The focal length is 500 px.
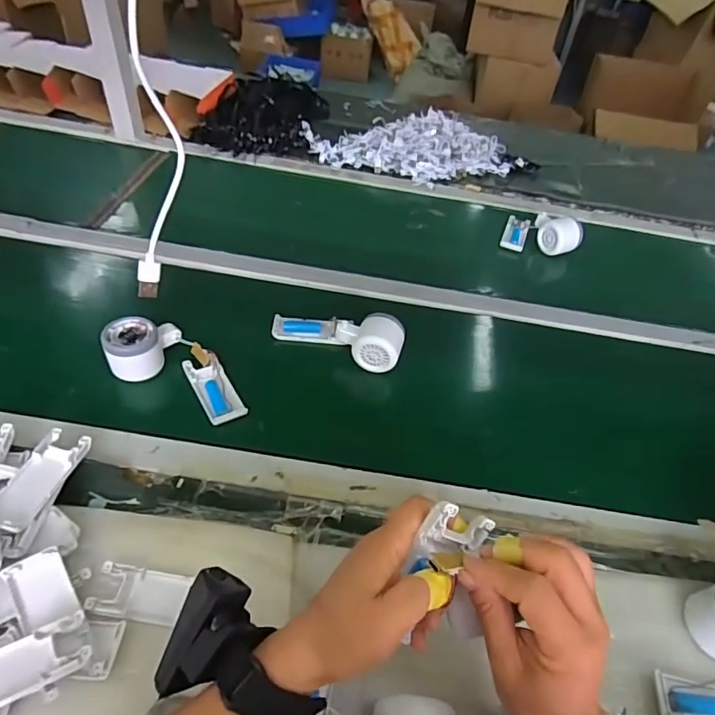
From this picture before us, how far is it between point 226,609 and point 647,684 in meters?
0.350

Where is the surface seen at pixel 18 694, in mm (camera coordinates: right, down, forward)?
(-227, 226, 335)

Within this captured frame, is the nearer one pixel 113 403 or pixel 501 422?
pixel 113 403

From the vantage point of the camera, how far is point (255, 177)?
97.6 centimetres

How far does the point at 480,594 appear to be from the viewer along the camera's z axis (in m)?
0.296

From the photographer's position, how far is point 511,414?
0.749 m

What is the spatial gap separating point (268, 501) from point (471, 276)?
1.837ft

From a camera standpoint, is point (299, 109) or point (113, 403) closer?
point (113, 403)

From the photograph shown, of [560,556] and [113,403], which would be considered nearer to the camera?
[560,556]

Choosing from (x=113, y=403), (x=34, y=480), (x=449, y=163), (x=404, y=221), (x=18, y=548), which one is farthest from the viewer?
(x=449, y=163)

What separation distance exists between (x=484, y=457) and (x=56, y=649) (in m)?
0.580

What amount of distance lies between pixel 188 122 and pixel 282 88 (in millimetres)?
275

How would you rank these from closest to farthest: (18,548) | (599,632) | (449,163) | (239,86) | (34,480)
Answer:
(599,632) < (18,548) < (34,480) < (449,163) < (239,86)

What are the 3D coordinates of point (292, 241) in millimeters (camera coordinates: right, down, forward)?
(-110, -197, 878)

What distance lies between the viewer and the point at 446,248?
87.3 cm

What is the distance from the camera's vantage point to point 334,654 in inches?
10.67

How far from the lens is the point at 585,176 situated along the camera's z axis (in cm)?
111.5

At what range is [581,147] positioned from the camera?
1.201 m

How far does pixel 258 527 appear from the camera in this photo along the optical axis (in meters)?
0.469

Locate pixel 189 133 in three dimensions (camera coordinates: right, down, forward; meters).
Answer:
(-0.328, -0.438, 1.025)

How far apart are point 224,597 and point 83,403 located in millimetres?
386

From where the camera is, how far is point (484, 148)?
110.0 centimetres

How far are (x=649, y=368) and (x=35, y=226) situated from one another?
0.875 m
